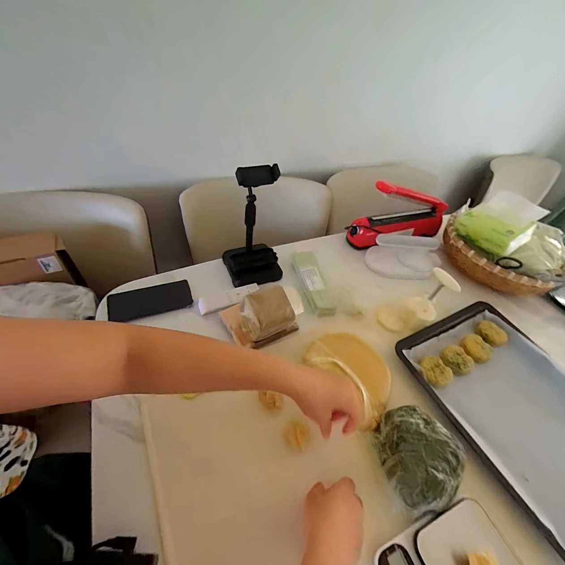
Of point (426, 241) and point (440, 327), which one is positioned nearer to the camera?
point (440, 327)

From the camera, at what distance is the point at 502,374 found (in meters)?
0.57

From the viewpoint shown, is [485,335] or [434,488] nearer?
[434,488]

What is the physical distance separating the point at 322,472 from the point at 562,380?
0.51 meters

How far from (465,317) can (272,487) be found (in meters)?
0.55

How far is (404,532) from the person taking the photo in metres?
0.38

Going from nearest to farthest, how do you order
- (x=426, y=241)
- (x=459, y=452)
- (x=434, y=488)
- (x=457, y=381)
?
(x=434, y=488)
(x=459, y=452)
(x=457, y=381)
(x=426, y=241)

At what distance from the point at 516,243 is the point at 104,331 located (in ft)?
2.73

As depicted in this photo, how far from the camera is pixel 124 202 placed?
2.171ft

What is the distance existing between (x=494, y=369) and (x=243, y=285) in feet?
1.84

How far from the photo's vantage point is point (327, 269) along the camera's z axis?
0.81m

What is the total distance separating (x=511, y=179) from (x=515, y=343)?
978 millimetres

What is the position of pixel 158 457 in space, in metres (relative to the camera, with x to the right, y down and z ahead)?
(-0.181, 0.256, 0.408)

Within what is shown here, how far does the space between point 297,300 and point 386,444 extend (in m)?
0.28

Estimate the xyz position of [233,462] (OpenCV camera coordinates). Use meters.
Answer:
(-0.072, 0.266, 0.412)

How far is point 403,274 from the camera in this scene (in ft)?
2.45

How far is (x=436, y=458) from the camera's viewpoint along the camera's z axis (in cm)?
38.5

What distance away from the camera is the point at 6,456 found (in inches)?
11.89

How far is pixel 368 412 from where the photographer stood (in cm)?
45.9

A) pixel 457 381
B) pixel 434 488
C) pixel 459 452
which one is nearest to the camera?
pixel 434 488

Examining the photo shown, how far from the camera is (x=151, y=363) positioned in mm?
347

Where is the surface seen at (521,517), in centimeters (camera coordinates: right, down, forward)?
(35.3, 34.8, 41.3)
